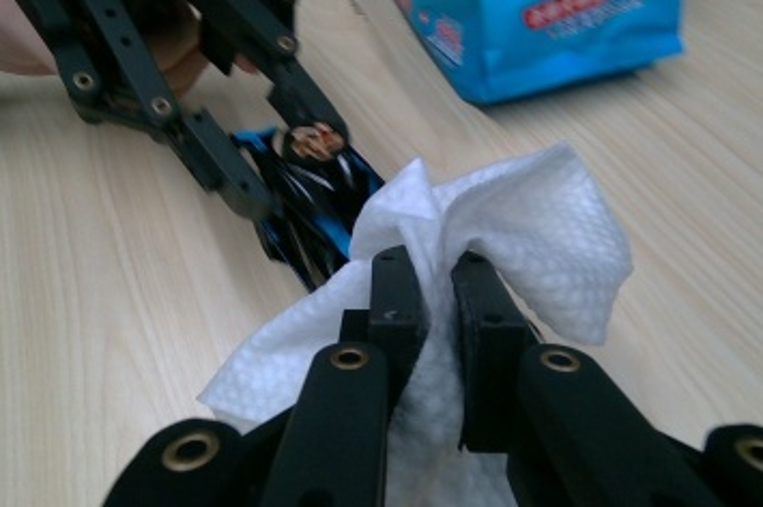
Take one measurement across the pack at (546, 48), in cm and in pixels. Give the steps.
Real size ≈ 13.3 cm
Opposite edges: (426, 48), (680, 48)
Size in pixels = 680 − 426 = 254 px
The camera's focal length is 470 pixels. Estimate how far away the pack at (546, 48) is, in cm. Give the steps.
Depth = focal length × real size / size in pixels = 470 × 13.3 / 254 = 24.6 cm
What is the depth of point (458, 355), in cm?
8.4
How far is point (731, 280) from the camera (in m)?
0.19
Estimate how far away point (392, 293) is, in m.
0.08
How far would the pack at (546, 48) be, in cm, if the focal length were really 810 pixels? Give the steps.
Depth = focal length × real size / size in pixels = 810 × 13.3 / 254 = 42.4 cm
